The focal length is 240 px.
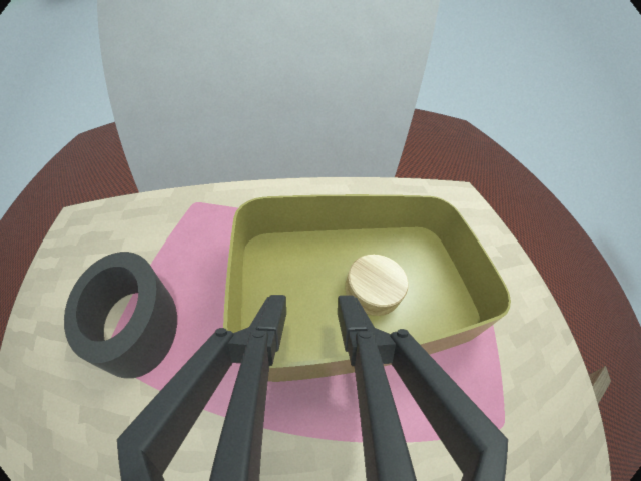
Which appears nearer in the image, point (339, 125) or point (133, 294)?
point (133, 294)

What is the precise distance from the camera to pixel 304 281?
0.24 meters

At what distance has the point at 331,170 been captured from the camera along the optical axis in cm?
72.7

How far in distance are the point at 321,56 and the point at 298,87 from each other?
97 mm

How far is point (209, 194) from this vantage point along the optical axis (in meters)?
0.33

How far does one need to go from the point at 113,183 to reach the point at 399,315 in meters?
2.82

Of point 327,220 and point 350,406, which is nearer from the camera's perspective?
point 350,406

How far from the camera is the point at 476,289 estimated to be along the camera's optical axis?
0.23 metres

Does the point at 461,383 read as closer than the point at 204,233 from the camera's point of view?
Yes

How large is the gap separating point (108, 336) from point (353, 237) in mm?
299

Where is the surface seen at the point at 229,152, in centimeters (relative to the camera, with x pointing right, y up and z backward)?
(-25.2, 24.4, -61.6)

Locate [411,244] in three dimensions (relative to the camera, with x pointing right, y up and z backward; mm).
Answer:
(113, -4, -291)

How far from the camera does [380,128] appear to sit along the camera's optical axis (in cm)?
64.1

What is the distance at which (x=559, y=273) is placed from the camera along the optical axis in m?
1.57

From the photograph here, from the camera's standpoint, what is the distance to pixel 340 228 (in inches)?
11.56

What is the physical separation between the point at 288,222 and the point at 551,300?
0.41m

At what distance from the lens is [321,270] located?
252 millimetres

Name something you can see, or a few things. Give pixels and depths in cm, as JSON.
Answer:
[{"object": "bin", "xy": [321, 258], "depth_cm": 26.3}, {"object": "cylinder", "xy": [377, 284], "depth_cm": 22.1}]
